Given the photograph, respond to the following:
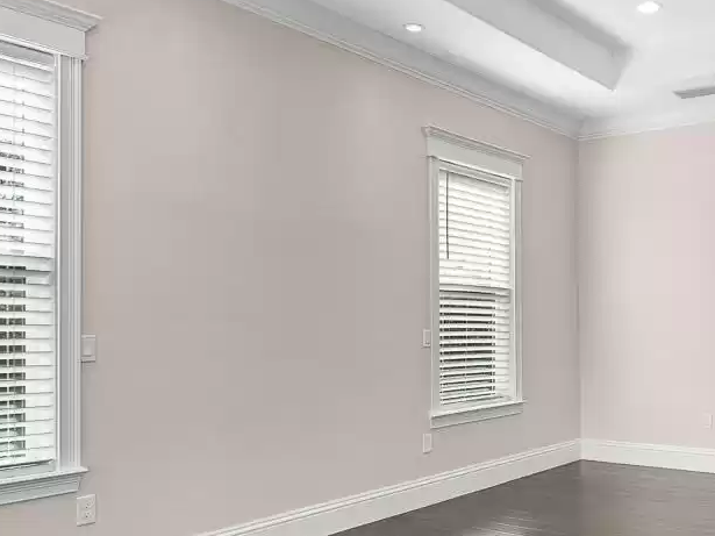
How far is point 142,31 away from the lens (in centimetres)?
403

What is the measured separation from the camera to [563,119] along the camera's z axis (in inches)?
249

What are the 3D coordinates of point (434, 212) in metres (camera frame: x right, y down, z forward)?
(0.54, -0.36, 5.29)

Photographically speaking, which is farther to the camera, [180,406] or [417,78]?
[417,78]

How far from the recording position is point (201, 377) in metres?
4.13

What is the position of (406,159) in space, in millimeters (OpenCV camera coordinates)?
(350, -662, 5131)

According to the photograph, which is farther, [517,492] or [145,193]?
[517,492]

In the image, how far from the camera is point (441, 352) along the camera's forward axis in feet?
17.5

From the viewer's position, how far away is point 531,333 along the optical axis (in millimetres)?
6004

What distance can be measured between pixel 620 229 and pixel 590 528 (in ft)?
9.00

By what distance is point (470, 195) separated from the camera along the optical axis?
561cm

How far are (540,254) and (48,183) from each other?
3545 millimetres

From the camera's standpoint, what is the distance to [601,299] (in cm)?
633

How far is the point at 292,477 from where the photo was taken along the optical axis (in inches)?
176

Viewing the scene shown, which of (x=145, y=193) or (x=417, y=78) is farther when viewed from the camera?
(x=417, y=78)

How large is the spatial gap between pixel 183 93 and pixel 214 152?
296 mm

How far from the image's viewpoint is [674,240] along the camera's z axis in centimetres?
589

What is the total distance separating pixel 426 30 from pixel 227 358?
2146 millimetres

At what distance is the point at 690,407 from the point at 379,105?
3195mm

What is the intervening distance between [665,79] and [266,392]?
11.0 ft

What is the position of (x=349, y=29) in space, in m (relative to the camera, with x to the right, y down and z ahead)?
(0.01, -1.33, 4.80)
